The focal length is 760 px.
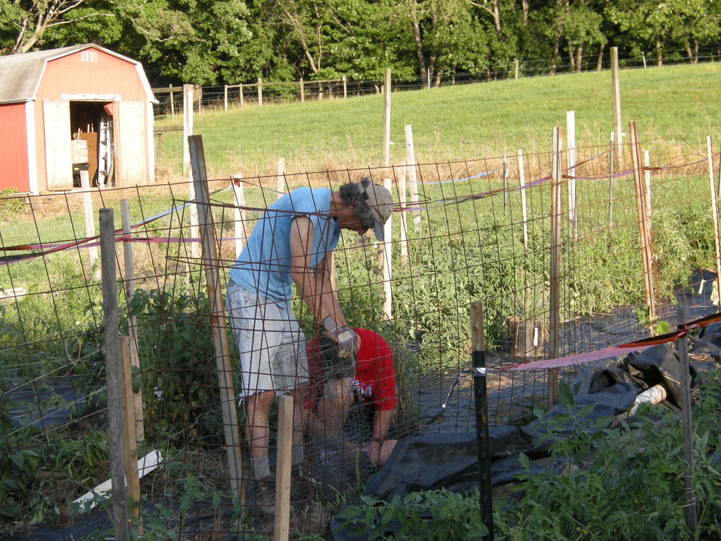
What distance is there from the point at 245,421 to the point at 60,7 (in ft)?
110

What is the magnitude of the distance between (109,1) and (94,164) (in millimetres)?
14405

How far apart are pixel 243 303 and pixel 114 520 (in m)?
1.16

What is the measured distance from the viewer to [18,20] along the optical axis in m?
30.2

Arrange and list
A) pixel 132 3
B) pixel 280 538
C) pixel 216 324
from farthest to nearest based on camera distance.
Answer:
pixel 132 3
pixel 216 324
pixel 280 538

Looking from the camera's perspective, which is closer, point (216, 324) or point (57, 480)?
point (216, 324)

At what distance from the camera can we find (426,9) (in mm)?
39527

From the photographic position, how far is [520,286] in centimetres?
659

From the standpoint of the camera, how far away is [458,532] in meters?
2.60

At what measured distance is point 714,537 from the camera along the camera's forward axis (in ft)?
9.24

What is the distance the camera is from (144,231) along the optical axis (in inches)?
192

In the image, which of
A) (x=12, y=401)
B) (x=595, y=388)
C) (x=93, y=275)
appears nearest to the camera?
(x=12, y=401)

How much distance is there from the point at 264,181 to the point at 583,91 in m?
16.5

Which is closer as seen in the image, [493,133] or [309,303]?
[309,303]

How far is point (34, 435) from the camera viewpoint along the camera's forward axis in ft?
12.6

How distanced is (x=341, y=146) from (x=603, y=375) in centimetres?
1835

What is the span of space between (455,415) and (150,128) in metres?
16.5

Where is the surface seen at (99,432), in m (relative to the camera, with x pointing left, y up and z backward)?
(1.32, -0.82, -3.91)

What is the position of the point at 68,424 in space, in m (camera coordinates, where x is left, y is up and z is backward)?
(1.54, -0.81, -4.08)

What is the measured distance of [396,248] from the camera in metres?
7.71

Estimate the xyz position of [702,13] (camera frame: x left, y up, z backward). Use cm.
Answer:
(-1709, 1285, -3744)

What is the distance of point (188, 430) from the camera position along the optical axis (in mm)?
3992

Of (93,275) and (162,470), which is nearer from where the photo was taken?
(162,470)
